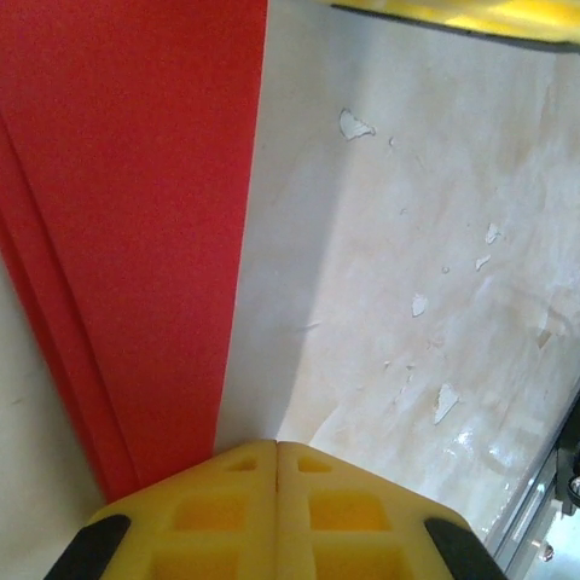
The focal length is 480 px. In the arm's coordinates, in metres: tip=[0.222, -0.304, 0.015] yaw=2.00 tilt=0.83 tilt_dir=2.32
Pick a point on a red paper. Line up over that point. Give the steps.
Red paper: at (128, 97)
Where the gripper would land: (264, 460)
Error right in the picture ≈ -0.029 m
Error up in the picture ≈ 0.065 m
Picture right, in the arm's axes = (cos(yaw), sin(yaw)) = (cos(2.00), sin(2.00)) = (-0.416, 0.909)
Picture up, in the arm's axes = (-sin(yaw), cos(yaw)) = (-0.909, -0.416)
Move = error right × picture right + error up × picture up = -0.029 × (-0.416, 0.909) + 0.065 × (-0.909, -0.416) = (-0.047, -0.053) m
Target = tip + move = (0.222, -0.304) + (-0.047, -0.053) = (0.175, -0.357) m
Distance to move = √((-0.047)² + (-0.053)²) = 0.071 m
Lined up to begin with (within 0.02 m)? 0.071 ≥ 0.02, so no
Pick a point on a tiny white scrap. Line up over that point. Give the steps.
Tiny white scrap: at (354, 127)
Where the gripper would land: (264, 460)
Error right in the picture ≈ 0.024 m
Error up in the picture ≈ 0.066 m
Picture right, in the arm's axes = (cos(yaw), sin(yaw)) = (cos(2.00), sin(2.00)) = (-0.416, 0.909)
Picture up, in the arm's axes = (-sin(yaw), cos(yaw)) = (-0.909, -0.416)
Move = error right × picture right + error up × picture up = 0.024 × (-0.416, 0.909) + 0.066 × (-0.909, -0.416) = (-0.070, -0.006) m
Target = tip + move = (0.222, -0.304) + (-0.070, -0.006) = (0.152, -0.310) m
Distance to move = √((-0.070)² + (-0.006)²) = 0.070 m
Lined up to begin with (within 0.02 m)? 0.070 ≥ 0.02, so no
